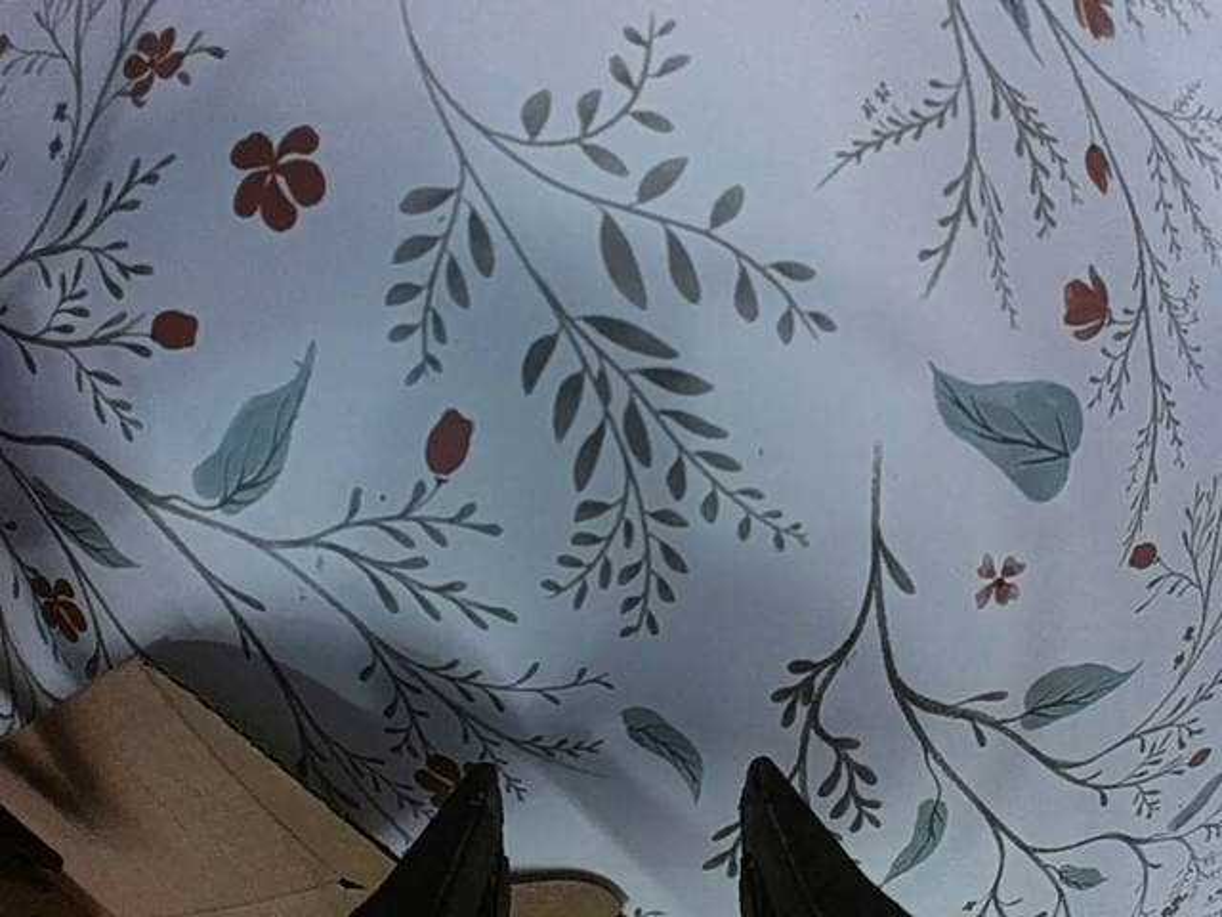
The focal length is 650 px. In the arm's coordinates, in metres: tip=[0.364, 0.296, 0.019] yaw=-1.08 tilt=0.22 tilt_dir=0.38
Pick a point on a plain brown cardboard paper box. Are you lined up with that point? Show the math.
Plain brown cardboard paper box: pixel (167, 816)
Spot straight below the gripper: (619, 753)
Error right in the image ≈ -0.095 m
Error up in the image ≈ -0.022 m
Image right, in the arm's axes = (cos(yaw), sin(yaw)) = (cos(-1.08), sin(-1.08)) = (0.471, -0.882)
Image up, in the arm's axes = (-sin(yaw), cos(yaw)) = (0.882, 0.471)
Move = error right × image right + error up × image up = -0.095 × (0.471, -0.882) + (-0.022) × (0.882, 0.471) = (-0.064, 0.073) m
New position = tip + move = (0.364, 0.296) + (-0.064, 0.073) = (0.300, 0.369) m
Length of the move = √((-0.064)² + 0.073²) = 0.097 m
Lined up (within 0.02 m)? 0.097 ≥ 0.02, so no
